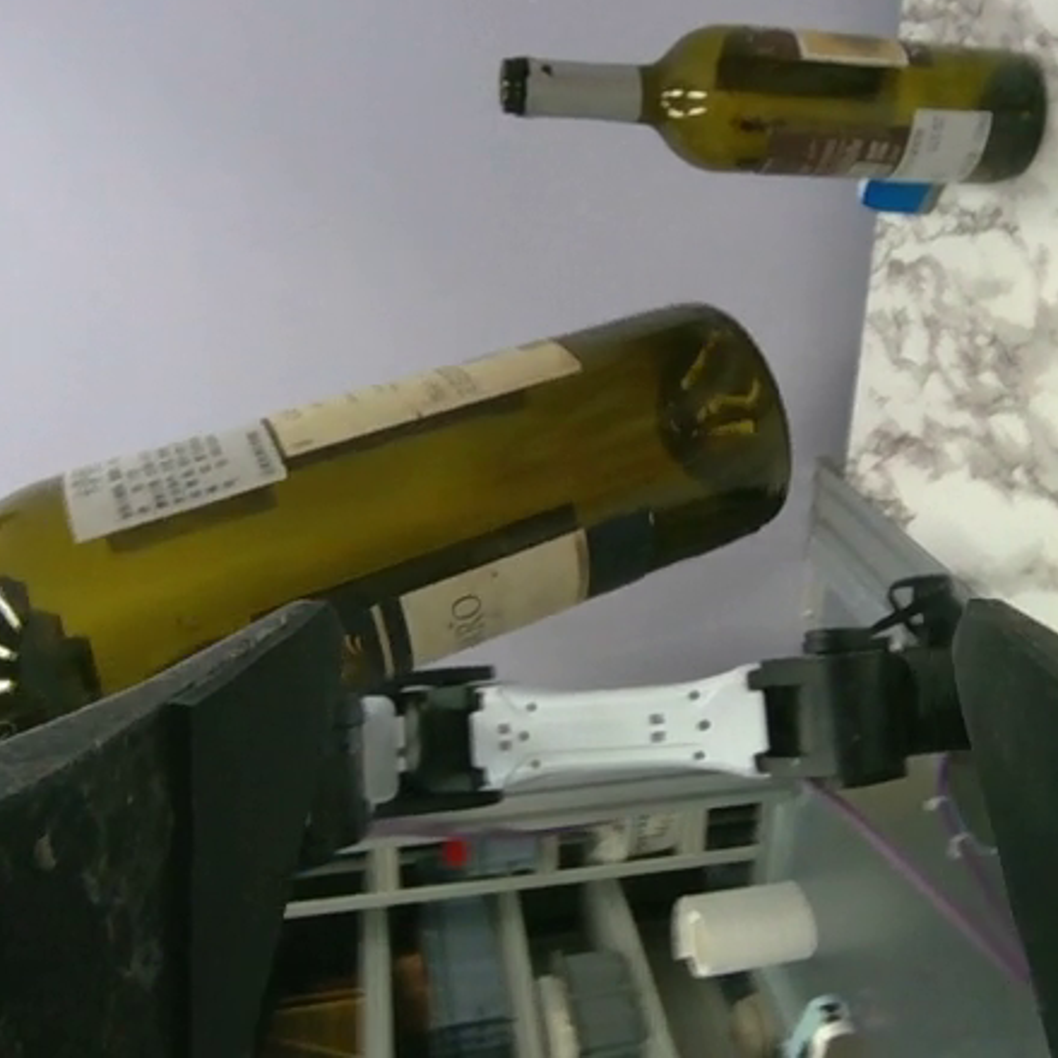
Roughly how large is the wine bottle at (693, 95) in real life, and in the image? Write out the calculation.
Actual size ≈ 29.1 cm
Opposite edges: (500, 83), (1044, 118)
Size in pixels = √((1044 − 500)² + (118 − 83)²) = 545 px
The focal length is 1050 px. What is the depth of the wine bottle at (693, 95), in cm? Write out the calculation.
Distance = focal length × actual size ÷ size in pixels = 1050 × 29.1 ÷ 545 = 56.1 cm
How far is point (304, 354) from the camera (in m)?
0.737
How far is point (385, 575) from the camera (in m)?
0.250
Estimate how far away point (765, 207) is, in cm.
78.4
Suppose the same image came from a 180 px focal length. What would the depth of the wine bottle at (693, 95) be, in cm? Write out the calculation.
Distance = focal length × actual size ÷ size in pixels = 180 × 29.1 ÷ 545 = 9.6 cm
